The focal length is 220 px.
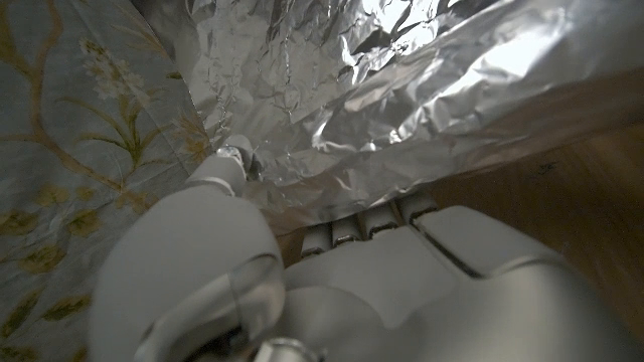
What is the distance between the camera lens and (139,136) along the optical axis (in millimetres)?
359

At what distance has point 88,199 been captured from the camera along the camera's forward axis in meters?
0.297

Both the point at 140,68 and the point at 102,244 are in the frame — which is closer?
the point at 102,244

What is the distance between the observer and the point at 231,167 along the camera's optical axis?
0.323ft

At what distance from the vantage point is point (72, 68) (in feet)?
1.017

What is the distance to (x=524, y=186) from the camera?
0.670ft

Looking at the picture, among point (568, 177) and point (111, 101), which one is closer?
point (568, 177)

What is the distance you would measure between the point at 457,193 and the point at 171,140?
44.8 centimetres

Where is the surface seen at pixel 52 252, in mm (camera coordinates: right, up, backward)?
(-314, -72, -266)

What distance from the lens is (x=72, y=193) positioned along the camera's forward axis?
0.286m

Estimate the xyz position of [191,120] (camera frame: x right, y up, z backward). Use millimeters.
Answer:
(-246, 121, -439)

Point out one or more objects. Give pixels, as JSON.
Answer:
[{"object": "foil", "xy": [382, 92]}]

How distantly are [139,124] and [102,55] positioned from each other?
0.332ft

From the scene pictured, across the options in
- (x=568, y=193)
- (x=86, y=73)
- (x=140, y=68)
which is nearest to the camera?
(x=568, y=193)

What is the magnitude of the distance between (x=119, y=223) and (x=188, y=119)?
208 mm

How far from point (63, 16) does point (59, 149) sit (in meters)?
0.180

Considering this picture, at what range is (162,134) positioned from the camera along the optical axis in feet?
1.275

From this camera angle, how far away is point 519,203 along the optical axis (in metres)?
0.191
